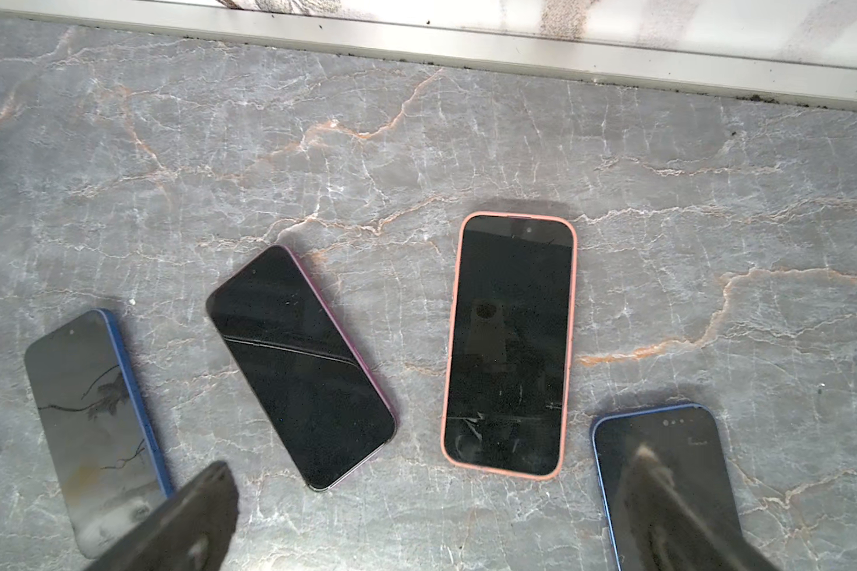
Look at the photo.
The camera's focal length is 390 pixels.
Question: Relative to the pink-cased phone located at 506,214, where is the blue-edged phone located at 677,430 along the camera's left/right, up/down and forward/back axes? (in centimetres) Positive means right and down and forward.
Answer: (9.5, 12.1, -2.7)

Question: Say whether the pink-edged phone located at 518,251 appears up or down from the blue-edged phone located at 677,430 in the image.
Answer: up

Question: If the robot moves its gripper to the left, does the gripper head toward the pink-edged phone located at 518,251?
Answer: No.

